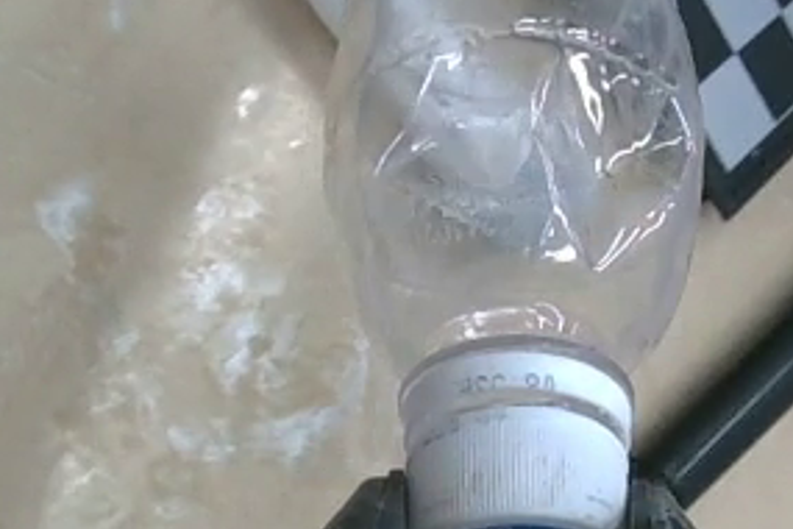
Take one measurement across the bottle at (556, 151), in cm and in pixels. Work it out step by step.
True size ≈ 5.4 cm
Opposite edges: (326, 151), (699, 151)
Size in the image = 699 - 326 = 373 px
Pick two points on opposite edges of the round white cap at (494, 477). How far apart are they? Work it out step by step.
True size ≈ 2.7 cm
Opposite edges: (410, 477), (627, 477)
Size in the image = 627 - 410 = 217 px
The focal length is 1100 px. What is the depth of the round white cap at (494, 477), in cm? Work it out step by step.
Distance = focal length × true size / size in the image = 1100 × 2.7 / 217 = 13.7 cm
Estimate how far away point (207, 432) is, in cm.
35.5
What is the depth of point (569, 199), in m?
0.15
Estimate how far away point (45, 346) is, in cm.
33.0
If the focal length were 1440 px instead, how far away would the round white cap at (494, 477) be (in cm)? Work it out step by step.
Distance = focal length × true size / size in the image = 1440 × 2.7 / 217 = 17.9 cm
